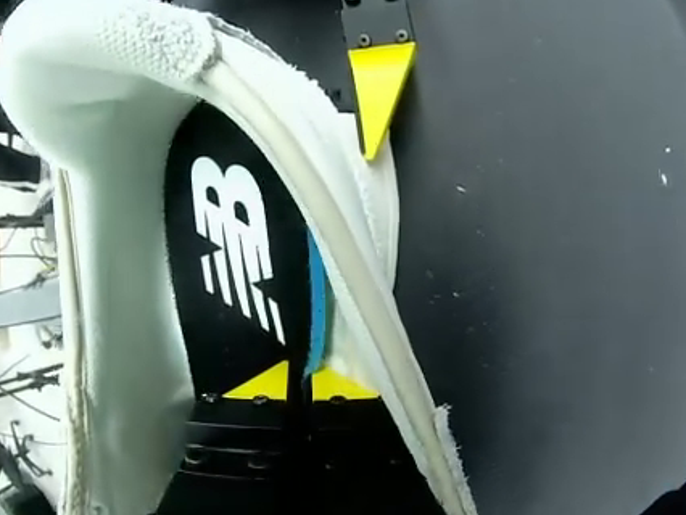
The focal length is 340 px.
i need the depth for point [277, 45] 13.3 centimetres.
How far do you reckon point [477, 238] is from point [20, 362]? 267.9 centimetres.
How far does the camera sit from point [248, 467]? 6.7 centimetres.
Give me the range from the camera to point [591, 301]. 11.0 centimetres.
